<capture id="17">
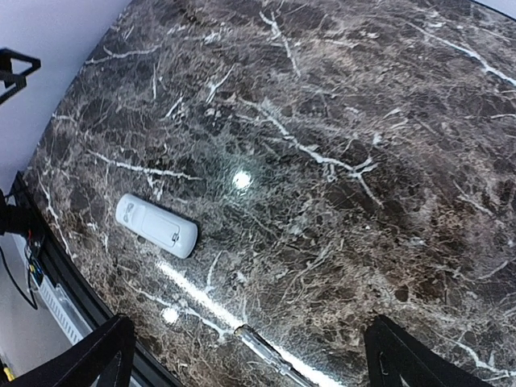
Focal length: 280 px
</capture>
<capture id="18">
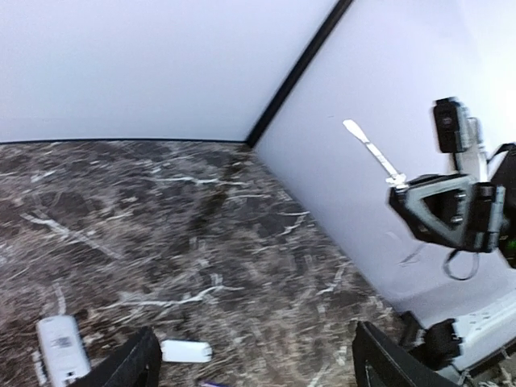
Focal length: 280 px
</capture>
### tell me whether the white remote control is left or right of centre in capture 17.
left

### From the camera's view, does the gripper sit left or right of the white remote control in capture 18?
right

